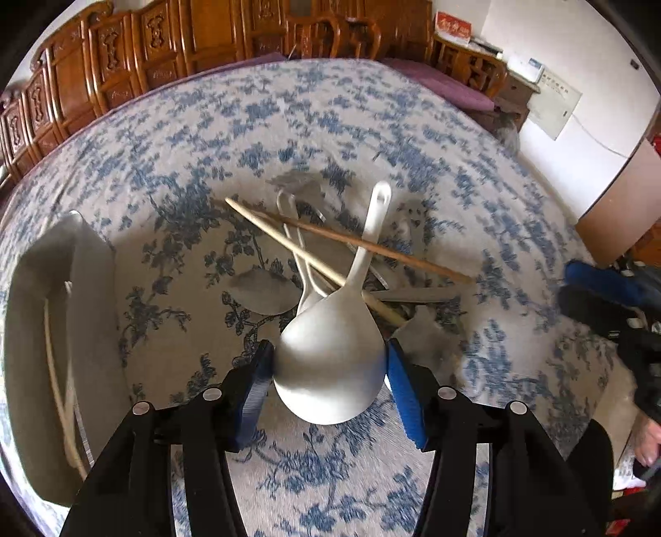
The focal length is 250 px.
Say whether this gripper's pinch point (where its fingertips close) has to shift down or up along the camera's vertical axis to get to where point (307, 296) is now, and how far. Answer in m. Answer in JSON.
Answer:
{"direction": "up", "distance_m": 0.026}

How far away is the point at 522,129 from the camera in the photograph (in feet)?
3.54

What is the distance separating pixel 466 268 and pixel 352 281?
0.10 meters

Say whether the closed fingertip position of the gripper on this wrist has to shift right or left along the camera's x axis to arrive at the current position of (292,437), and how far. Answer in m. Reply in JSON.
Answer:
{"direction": "left", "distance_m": 0.021}

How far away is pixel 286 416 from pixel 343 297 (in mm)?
74

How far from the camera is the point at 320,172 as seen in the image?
0.22 metres

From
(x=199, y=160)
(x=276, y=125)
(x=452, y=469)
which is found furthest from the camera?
(x=276, y=125)

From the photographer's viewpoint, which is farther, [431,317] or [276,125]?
[276,125]

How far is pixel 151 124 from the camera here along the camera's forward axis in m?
0.27

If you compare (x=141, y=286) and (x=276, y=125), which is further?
(x=276, y=125)

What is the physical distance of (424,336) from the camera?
0.15m

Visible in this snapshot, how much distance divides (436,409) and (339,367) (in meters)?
0.05

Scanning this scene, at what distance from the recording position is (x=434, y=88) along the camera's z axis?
0.65 metres

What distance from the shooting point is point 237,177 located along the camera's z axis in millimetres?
208

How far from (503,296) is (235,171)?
26.2cm

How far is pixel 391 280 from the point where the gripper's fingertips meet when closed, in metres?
0.07

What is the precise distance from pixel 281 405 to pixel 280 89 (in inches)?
16.85

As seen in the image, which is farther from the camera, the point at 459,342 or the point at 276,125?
the point at 276,125

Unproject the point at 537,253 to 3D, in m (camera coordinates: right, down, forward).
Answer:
(0.219, -0.030, 0.202)

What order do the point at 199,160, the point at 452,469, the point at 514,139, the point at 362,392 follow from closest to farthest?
the point at 452,469 → the point at 362,392 → the point at 199,160 → the point at 514,139

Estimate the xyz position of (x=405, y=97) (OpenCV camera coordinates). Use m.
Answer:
(0.130, -0.319, 0.342)

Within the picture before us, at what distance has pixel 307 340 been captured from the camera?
0.359ft

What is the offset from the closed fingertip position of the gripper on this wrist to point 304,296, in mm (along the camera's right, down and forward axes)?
(-15, -26, 18)

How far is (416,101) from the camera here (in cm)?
33.9

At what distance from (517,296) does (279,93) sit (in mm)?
409

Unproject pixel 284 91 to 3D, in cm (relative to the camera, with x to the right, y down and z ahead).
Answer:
(-7.2, -29.8, 31.4)

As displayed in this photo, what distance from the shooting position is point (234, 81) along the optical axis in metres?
0.34
